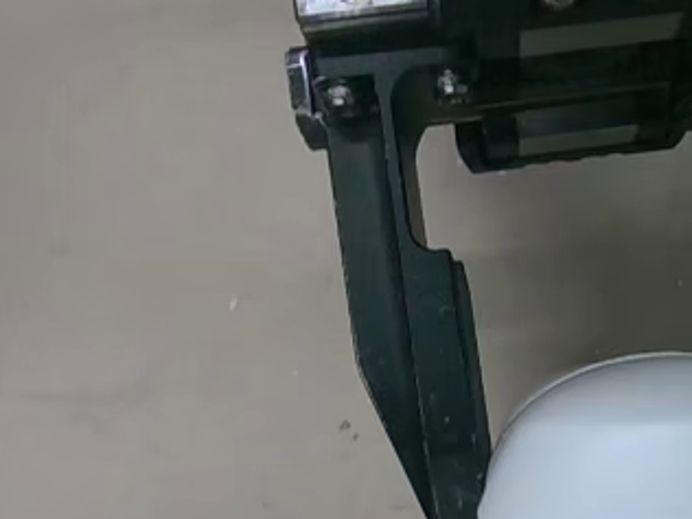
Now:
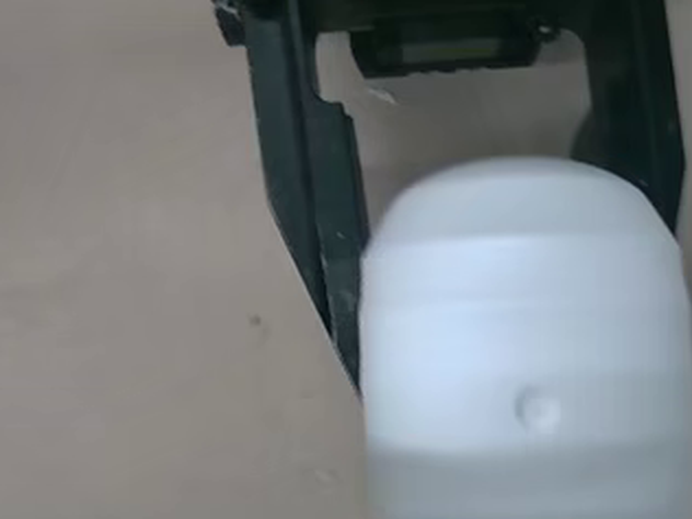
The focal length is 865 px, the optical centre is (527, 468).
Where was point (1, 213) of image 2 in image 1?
[70, 313]
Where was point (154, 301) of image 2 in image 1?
[235, 408]
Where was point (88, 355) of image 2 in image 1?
[164, 470]
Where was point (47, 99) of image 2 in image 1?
[118, 184]
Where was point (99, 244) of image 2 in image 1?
[175, 345]
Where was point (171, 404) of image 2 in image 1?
out of view
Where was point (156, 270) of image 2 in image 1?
[237, 374]
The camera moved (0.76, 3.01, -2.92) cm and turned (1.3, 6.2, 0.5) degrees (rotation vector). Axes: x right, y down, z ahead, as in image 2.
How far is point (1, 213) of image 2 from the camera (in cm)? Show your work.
Match in image 1: (70, 313)
Lens distortion: small
With the camera's turn undone = (70, 313) rotated by (-1.3, -6.2, -0.5) degrees = (-57, 328)
Shift in y = 328 - 213 = 115 px
Pixels from centre = 328 - 468 = -140 px
Depth = (focal length × move down - pixels from centre × move ahead) / shift = (865 × 3.01 - (-140) × (-2.92)) / 115 = (2603.65 - 408.8) / 115 = 2194.85 / 115 = 19.1 cm
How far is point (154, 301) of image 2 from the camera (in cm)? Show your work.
Match in image 1: (235, 408)
Lens distortion: small
With the camera's turn undone = (235, 408) rotated by (-1.3, -6.2, -0.5) degrees = (126, 429)
Shift in y = 429 - 301 = 128 px
Pixels from centre = 429 - 468 = -39 px
Depth = (focal length × move down - pixels from centre × move ahead) / shift = (865 × 3.01 - (-39) × (-2.92)) / 128 = (2603.65 - 113.88) / 128 = 2489.77 / 128 = 19.5 cm
